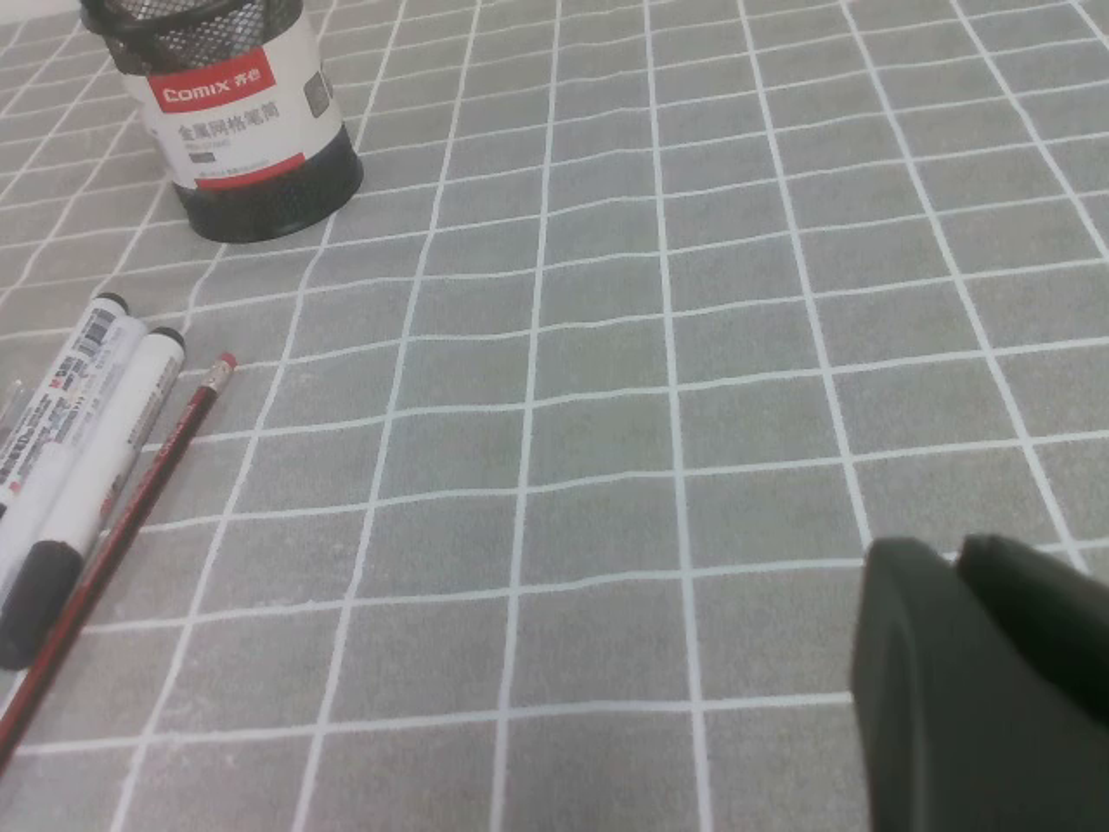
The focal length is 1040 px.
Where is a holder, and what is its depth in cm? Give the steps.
Location: (243, 123)
Opposite edges: (149, 130), (322, 68)
Apparent size = √((322 - 149)² + (130 - 68)²) = 184 px
Physical size ≈ 7.7 cm
Distance = focal length × physical size / apparent size = 1040 × 7.7 / 184 = 43.5 cm
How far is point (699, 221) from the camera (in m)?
0.416
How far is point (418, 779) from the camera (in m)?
0.256
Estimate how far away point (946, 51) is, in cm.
47.9
